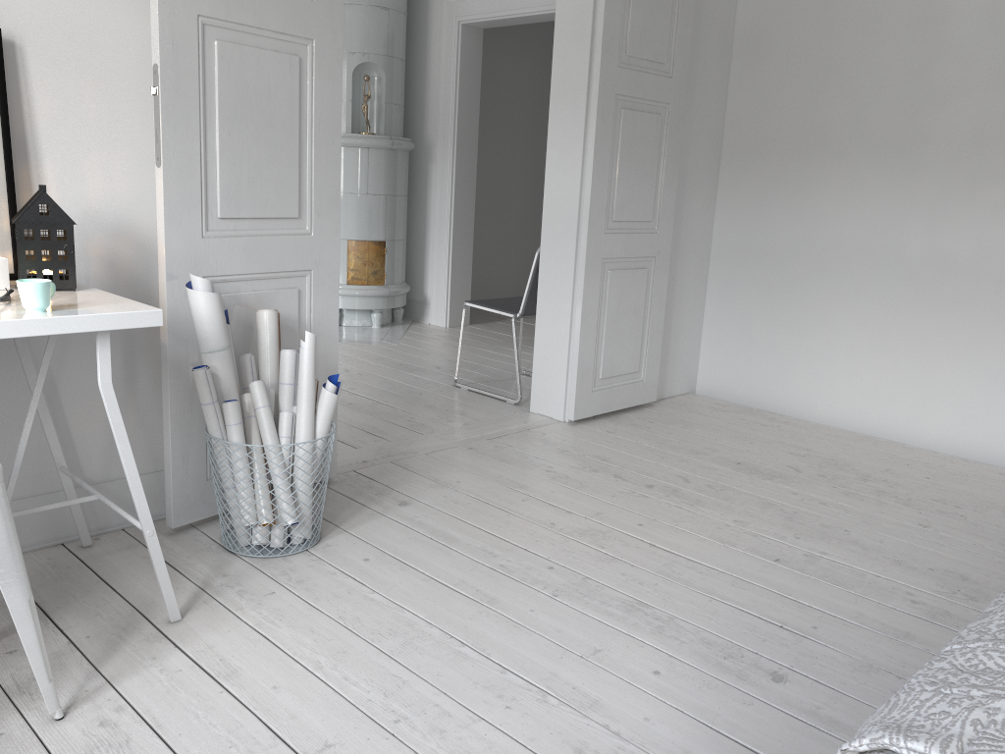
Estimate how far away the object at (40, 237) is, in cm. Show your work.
Edge pixels: (41, 185), (45, 278)
True size ≈ 22.4 cm
Size in the image = √((45 − 41)² + (278 − 185)²) = 93 px
Focal length ≈ 870 px
Distance = focal length × true size / size in the image = 870 × 22.4 / 93 = 209.5 cm
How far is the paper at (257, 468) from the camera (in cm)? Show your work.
Edge pixels: (248, 391), (268, 531)
True size ≈ 41.4 cm
Size in the image = √((268 − 248)² + (531 − 391)²) = 141 px
Distance = focal length × true size / size in the image = 870 × 41.4 / 141 = 255.4 cm
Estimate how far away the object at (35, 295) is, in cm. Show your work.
Edge pixels: (17, 289), (55, 289)
True size ≈ 8.0 cm
Size in the image = 55 − 17 = 38 px
Distance = focal length × true size / size in the image = 870 × 8.0 / 38 = 183.2 cm
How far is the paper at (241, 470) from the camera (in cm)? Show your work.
Edge pixels: (229, 400), (250, 526)
True size ≈ 36.5 cm
Size in the image = √((250 − 229)² + (526 − 400)²) = 128 px
Distance = focal length × true size / size in the image = 870 × 36.5 / 128 = 248.1 cm
